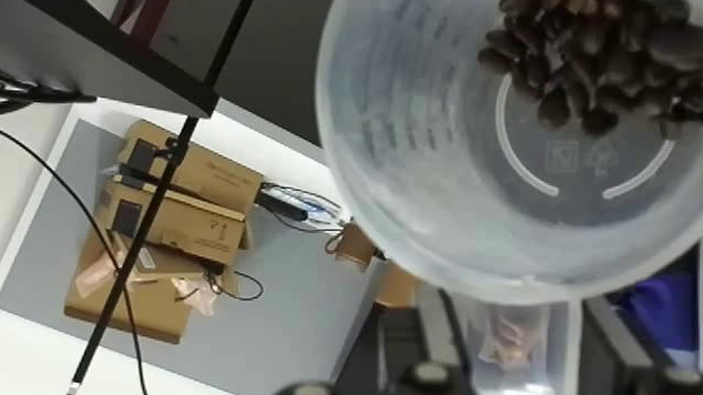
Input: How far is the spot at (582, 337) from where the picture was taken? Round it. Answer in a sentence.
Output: As far as I can tell, the spot at (582, 337) is 15 centimeters from the camera.
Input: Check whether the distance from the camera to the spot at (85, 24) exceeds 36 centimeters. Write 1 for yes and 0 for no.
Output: 1
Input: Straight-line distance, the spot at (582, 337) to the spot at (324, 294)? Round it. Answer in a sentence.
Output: Between the spot at (582, 337) and the spot at (324, 294), the distance is 221 centimeters.
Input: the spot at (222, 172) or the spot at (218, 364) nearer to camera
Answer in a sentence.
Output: Between the spot at (222, 172) and the spot at (218, 364), the lens is nearest to the spot at (222, 172).
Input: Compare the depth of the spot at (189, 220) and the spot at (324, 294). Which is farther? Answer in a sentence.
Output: Between the spot at (324, 294) and the spot at (189, 220), the one that lies farther from the camera is the spot at (324, 294).
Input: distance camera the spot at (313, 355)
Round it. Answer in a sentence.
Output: Measured from the camera, the spot at (313, 355) is 234 centimeters away.
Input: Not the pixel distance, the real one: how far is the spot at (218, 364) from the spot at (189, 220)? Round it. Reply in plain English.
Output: Straight-line distance, the spot at (218, 364) to the spot at (189, 220): 53 centimeters.
